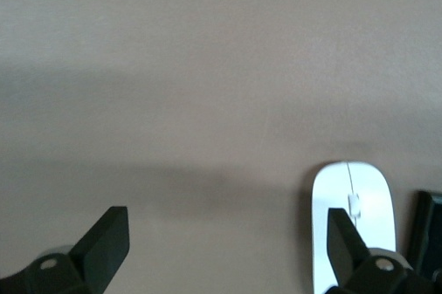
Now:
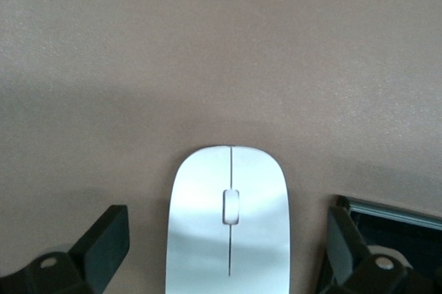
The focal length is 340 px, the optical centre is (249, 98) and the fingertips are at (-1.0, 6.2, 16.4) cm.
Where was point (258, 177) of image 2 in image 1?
[369, 183]
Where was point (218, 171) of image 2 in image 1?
[342, 181]
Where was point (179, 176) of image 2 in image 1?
[316, 186]
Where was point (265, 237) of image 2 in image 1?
[378, 227]
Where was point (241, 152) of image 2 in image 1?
[355, 166]
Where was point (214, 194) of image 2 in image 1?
[342, 198]
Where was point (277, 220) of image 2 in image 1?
[384, 213]
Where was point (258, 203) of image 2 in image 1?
[371, 202]
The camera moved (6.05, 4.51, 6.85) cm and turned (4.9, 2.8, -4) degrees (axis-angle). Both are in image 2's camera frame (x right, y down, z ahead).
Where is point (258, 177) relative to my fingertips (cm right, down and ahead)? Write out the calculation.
Match in image 1: (369, 183)
Lens distortion: small
With the camera's turn undone = (369, 183) rotated by (-4.9, -2.8, 4) degrees = (346, 221)
Disparity in x = 346 - 258 = 88 px
Pixels from centre = 346 - 249 = 97 px
Depth = (focal length * move right - pixels from centre * move ahead) / disparity = (340 * 6.05 - 97 * 6.85) / 88 = (2057 - 664.45) / 88 = 1392.55 / 88 = 15.8 cm
Right of the camera = (x - centre x) * depth / focal length = (258 - 249) * 15.8 / 340 = 0.4 cm
Down from the camera = (y - centre y) * depth / focal length = (177 - 98) * 15.8 / 340 = 3.7 cm
From the fingertips = (right, down, depth) - fingertips = (0.4, 3.7, 15.8) - (-1.0, 6.2, 16.4) = (1.4, -2.5, -0.6) cm
Between the fingers? no
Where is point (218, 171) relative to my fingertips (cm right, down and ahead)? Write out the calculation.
Match in image 1: (342, 181)
Lens distortion: small
With the camera's turn undone = (342, 181) rotated by (-4.9, -2.8, 4) degrees = (319, 217)
Disparity in x = 319 - 218 = 101 px
Pixels from centre = 319 - 249 = 70 px
Depth = (focal length * move right - pixels from centre * move ahead) / disparity = (340 * 6.05 - 70 * 6.85) / 101 = (2057 - 479.5) / 101 = 1577.5 / 101 = 15.6 cm
Right of the camera = (x - centre x) * depth / focal length = (218 - 249) * 15.6 / 340 = -1.4 cm
Down from the camera = (y - centre y) * depth / focal length = (171 - 98) * 15.6 / 340 = 3.3 cm
From the fingertips = (right, down, depth) - fingertips = (-1.4, 3.3, 15.6) - (-1.0, 6.2, 16.4) = (-0.4, -2.9, -0.8) cm
Between the fingers? no
